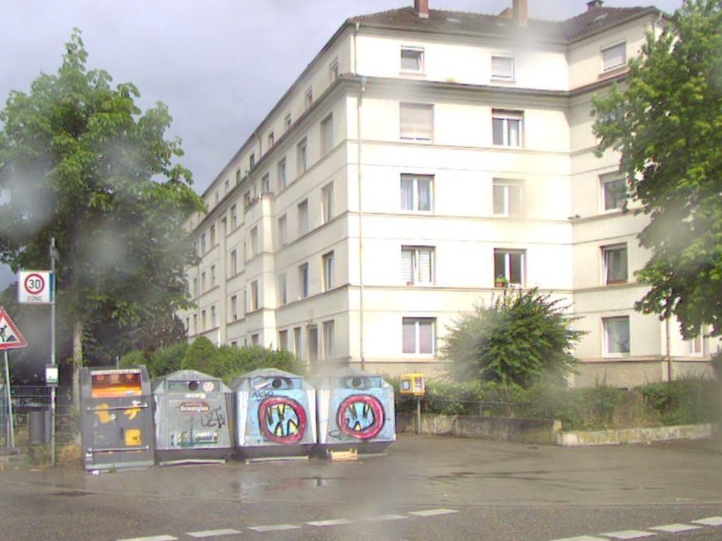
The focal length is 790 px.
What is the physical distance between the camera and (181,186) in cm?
1482

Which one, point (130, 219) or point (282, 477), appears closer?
point (282, 477)

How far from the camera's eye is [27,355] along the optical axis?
2279 cm

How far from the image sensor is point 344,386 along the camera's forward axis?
1482 cm

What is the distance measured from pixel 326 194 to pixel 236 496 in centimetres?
2549

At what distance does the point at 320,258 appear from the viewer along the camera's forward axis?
37326 mm

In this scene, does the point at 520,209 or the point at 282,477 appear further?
the point at 520,209

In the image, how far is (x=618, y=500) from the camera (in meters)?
9.36

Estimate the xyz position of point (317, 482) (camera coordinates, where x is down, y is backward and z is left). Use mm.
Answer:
(3717, -14294, 788)

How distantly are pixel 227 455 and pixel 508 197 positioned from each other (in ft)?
99.1

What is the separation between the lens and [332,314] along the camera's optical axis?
116ft

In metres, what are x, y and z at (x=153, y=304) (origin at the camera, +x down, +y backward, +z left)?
(0.67, -16.43, 4.41)

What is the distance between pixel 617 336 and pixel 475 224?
24.9 ft

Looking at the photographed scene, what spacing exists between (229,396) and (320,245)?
75.9 feet

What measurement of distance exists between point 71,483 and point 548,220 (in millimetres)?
28107

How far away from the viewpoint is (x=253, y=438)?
14064 mm

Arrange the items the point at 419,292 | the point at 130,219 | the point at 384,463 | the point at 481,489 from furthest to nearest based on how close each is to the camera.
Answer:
the point at 419,292 → the point at 130,219 → the point at 384,463 → the point at 481,489

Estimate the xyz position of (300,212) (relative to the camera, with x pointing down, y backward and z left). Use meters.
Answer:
(-2.81, -40.50, 3.13)

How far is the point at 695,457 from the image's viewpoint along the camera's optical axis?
1436 centimetres

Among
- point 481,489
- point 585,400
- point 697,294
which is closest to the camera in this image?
point 481,489

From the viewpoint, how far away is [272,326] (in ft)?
144

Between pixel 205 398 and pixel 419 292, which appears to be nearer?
pixel 205 398

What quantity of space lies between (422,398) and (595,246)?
1999cm
